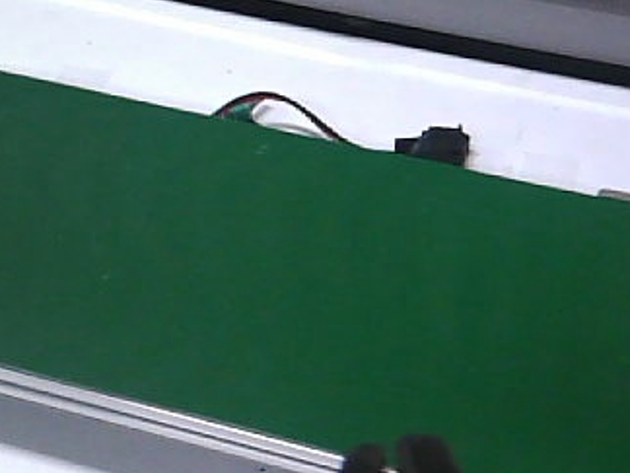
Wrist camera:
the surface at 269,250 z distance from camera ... 15.6 in.
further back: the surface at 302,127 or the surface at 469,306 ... The surface at 302,127.
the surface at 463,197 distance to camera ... 16.0 in.
